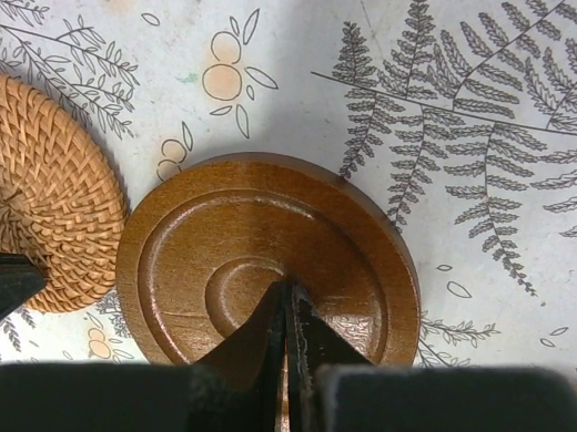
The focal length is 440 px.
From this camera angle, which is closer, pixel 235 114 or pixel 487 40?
pixel 487 40

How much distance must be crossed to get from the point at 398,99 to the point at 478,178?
0.107ft

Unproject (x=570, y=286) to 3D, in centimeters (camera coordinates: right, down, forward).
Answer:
(8.6, 2.1, 13.0)

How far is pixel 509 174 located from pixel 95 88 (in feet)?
0.435

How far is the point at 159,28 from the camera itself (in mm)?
133

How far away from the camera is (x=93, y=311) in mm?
184

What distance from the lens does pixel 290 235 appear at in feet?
0.451

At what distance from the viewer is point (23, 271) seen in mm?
162

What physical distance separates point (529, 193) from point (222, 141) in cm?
9.4

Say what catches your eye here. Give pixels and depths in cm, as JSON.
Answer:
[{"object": "dark wooden coaster", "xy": [263, 256], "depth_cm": 14.3}]

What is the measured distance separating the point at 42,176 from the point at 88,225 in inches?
0.93

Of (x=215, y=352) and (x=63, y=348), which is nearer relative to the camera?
(x=215, y=352)

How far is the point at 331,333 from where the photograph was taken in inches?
3.73

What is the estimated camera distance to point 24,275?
0.533 feet

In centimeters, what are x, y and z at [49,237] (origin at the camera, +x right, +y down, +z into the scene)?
(-9.2, 0.8, 16.6)

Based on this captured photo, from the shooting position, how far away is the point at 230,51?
0.429 ft

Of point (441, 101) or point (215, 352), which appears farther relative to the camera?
point (441, 101)

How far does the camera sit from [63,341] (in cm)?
19.6
